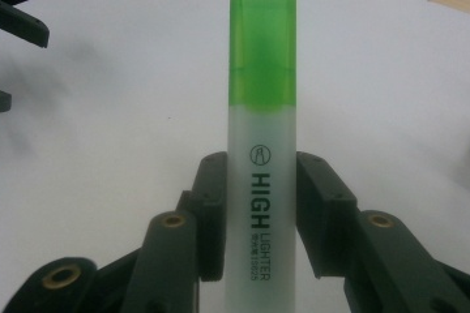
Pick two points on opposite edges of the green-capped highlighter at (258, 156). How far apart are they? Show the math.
True size ≈ 2.0 cm
Endpoints: (228, 156), (295, 156)
Size in pixels = 295 − 228 = 67 px
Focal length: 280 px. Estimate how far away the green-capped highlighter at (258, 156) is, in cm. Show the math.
Depth = focal length × true size ÷ size in pixels = 280 × 2.0 ÷ 67 = 8.4 cm
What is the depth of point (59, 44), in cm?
32.5
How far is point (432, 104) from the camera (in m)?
0.225
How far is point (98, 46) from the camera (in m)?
0.316
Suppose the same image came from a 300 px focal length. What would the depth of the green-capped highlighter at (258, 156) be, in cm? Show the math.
Depth = focal length × true size ÷ size in pixels = 300 × 2.0 ÷ 67 = 9.0 cm
